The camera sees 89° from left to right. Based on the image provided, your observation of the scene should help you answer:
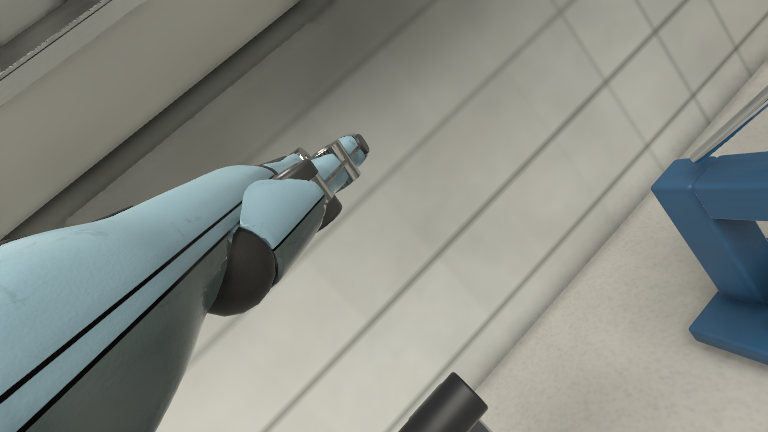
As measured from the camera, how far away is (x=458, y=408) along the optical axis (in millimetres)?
169

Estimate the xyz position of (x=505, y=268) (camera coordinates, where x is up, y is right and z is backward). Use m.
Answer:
(-0.090, 0.207, -0.665)

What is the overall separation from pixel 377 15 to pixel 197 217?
0.57 meters

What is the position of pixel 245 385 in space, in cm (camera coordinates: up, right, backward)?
(-24.3, -19.8, -55.7)

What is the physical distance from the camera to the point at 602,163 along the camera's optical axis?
0.71 metres

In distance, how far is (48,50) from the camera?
0.828 feet

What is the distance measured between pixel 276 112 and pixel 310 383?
1.314ft

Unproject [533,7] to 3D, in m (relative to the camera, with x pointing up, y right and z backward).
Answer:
(0.350, 0.251, -0.654)

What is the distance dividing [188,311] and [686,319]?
2.027ft

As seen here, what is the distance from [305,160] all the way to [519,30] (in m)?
0.64

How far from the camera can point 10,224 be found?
1.500ft

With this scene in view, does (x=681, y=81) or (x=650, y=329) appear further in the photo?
(x=681, y=81)

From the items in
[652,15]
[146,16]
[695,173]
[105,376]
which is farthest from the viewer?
[652,15]

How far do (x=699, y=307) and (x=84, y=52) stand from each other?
715 mm

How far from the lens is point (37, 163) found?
1.273 feet

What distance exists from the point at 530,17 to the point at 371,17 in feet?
0.91

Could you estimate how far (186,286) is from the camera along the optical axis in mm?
75

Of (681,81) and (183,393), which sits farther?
(681,81)

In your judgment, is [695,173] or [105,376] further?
[695,173]

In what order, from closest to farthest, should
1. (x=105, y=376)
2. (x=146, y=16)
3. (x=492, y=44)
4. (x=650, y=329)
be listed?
1. (x=105, y=376)
2. (x=146, y=16)
3. (x=650, y=329)
4. (x=492, y=44)

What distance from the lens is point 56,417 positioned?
48mm

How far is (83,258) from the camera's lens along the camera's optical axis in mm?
63

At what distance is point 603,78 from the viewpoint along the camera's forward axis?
700mm
